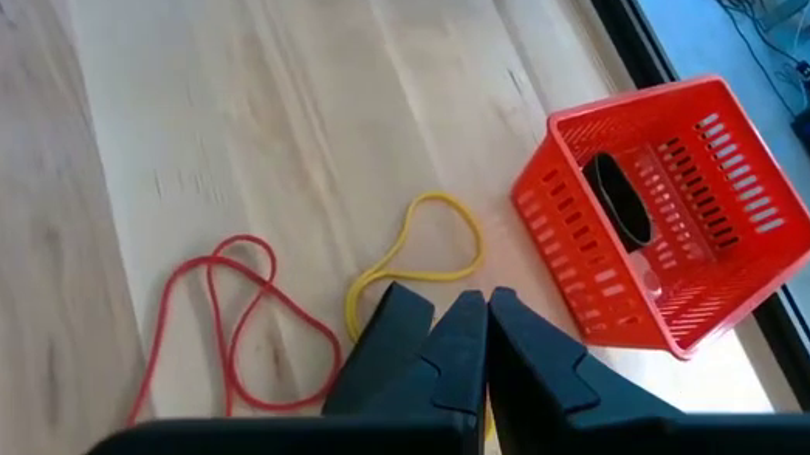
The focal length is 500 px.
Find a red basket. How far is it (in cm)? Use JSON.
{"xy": [666, 232], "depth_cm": 30.1}
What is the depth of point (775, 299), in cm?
30.2
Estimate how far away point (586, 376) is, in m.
0.066
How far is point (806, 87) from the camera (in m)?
2.593
